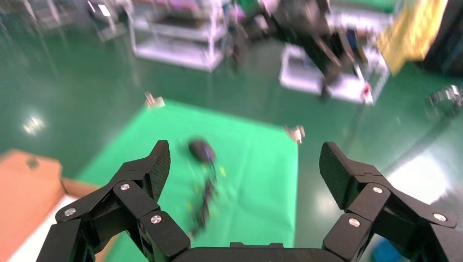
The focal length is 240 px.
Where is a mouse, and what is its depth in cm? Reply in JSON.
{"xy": [200, 147], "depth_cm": 72.9}
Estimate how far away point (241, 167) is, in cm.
72.5
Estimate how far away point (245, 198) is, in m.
0.64
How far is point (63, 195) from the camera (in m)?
0.55
